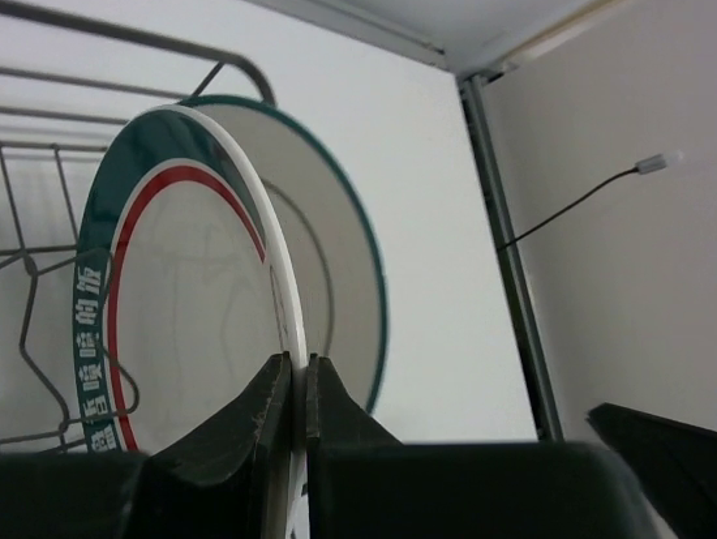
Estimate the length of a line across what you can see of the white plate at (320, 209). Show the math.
Real span ≈ 12.8 cm
Opposite edges: (243, 98), (382, 368)
Apparent span = √((382 - 243)² + (368 - 98)²) = 304 px
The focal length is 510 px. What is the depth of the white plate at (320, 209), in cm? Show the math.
Distance from the camera = focal length · real span / apparent span = 510 · 12.8 / 304 = 21.5 cm
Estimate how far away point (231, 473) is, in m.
0.063
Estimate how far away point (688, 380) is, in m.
0.737
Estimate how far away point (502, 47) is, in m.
0.828
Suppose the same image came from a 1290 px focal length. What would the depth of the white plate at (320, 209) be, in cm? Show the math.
Distance from the camera = focal length · real span / apparent span = 1290 · 12.8 / 304 = 54.3 cm
